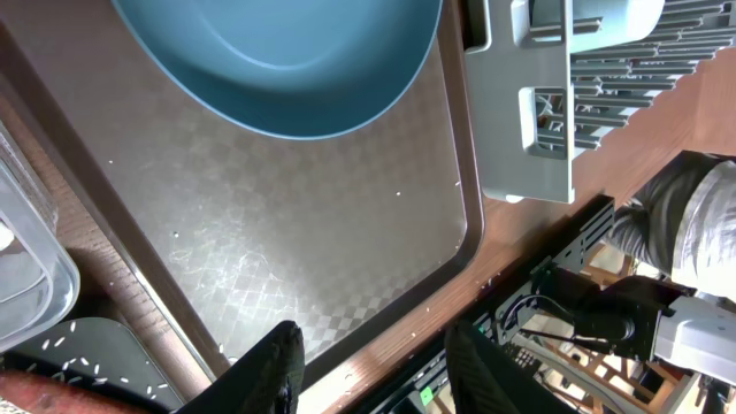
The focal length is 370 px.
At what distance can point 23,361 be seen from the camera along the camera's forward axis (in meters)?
0.218

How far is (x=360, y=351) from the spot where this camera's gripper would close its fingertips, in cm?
28.7

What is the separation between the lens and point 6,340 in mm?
134

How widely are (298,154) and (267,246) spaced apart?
0.075 m

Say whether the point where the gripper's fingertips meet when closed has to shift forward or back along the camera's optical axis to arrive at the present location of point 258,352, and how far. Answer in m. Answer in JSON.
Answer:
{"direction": "back", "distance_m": 0.021}

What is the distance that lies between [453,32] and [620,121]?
19.6cm

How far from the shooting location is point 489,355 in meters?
0.074

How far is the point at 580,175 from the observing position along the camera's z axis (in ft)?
1.749

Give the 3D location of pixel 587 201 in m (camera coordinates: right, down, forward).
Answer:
(0.332, -0.009, 0.570)

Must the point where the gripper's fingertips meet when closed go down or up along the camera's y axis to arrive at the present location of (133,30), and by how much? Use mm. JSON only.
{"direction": "up", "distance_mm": 114}

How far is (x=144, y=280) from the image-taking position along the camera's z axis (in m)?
0.237

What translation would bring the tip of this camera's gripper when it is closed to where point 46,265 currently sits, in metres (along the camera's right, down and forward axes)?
(-0.117, -0.013, 0.039)

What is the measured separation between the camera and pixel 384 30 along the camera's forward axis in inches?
10.80

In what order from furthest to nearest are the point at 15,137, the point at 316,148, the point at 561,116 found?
the point at 561,116, the point at 316,148, the point at 15,137

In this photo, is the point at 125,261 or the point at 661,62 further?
the point at 661,62

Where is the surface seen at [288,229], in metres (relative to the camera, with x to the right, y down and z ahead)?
(-0.065, 0.017, 0.293)

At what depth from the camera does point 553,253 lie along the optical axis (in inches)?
20.22

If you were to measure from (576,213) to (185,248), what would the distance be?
535 mm

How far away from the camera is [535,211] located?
493 mm

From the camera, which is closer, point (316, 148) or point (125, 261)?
point (125, 261)

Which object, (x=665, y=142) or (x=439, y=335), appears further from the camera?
(x=665, y=142)

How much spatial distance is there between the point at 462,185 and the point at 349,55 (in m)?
0.186

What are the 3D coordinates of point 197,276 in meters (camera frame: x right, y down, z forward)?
(-0.123, 0.049, 0.263)

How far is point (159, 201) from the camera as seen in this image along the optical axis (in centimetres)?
23.7

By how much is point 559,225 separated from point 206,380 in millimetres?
486

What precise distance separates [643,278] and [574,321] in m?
0.091

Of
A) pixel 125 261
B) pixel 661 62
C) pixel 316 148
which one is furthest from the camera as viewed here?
pixel 661 62
